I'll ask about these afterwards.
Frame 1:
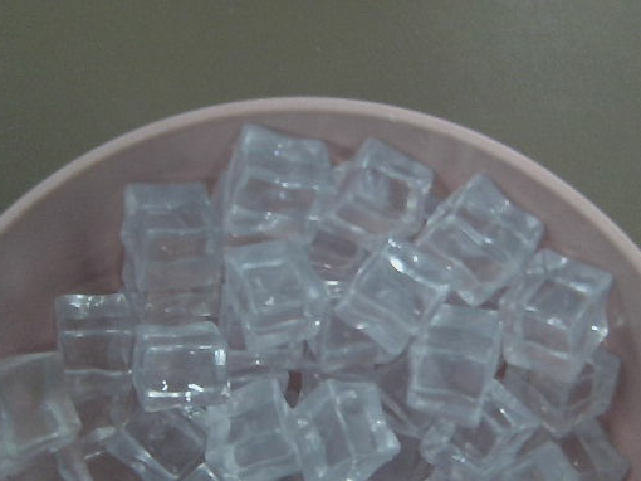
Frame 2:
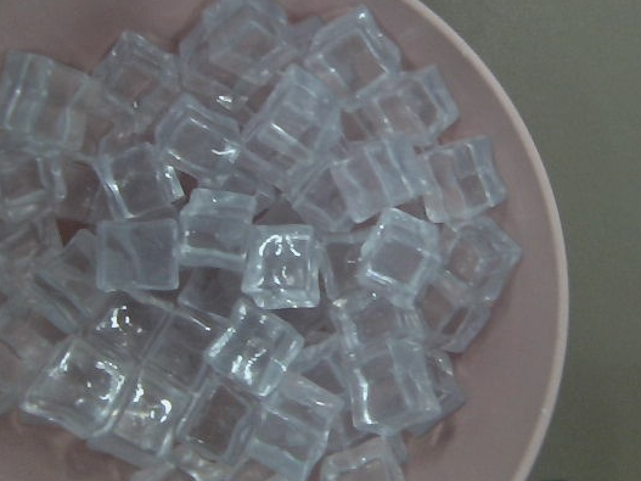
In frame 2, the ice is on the left.
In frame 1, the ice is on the right.
